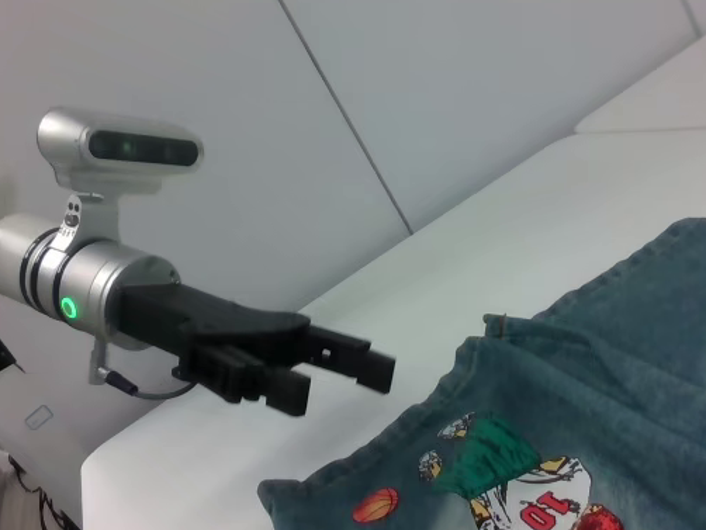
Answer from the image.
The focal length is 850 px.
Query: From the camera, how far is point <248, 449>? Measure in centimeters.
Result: roughly 64.1 centimeters
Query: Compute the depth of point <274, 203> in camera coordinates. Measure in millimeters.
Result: roughly 853 millimeters
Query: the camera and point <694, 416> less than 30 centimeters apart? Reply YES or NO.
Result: NO
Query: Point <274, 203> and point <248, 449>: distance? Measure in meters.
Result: roughly 0.292 meters
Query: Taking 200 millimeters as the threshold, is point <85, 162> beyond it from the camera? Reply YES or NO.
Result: YES
